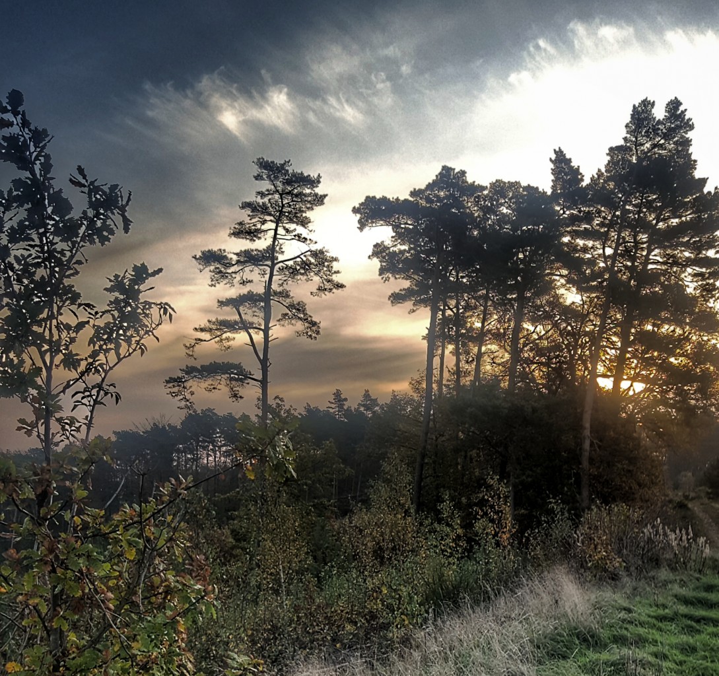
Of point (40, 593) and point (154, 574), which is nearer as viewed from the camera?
point (40, 593)

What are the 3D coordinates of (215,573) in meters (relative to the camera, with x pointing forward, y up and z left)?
(8.91, -4.03, 2.46)

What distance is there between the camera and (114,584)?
3107 mm

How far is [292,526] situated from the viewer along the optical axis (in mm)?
14562

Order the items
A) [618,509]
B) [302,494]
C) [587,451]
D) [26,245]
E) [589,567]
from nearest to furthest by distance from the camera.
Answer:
[26,245], [589,567], [618,509], [587,451], [302,494]

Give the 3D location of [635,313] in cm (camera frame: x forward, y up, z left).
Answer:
(2000, 93, -1061)

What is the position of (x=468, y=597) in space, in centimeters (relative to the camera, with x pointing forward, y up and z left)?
(888, -443, -186)

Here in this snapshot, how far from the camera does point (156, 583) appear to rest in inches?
123

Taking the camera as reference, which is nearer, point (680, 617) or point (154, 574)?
point (154, 574)

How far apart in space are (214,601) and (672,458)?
5296cm

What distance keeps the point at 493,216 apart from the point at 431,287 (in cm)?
471

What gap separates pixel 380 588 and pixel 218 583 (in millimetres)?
2902

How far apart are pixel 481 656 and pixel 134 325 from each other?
16.9 ft

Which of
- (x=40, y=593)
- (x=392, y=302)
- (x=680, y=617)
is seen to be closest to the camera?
(x=40, y=593)

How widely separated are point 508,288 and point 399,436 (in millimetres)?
8871

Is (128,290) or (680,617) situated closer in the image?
(128,290)

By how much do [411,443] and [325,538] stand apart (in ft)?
19.8

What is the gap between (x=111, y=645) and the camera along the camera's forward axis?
2662 millimetres

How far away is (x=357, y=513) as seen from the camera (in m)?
12.6

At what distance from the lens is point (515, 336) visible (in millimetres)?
22656

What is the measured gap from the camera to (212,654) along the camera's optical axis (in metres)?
7.12

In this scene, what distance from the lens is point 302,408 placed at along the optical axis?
5622cm

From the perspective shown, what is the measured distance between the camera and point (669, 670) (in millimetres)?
5523
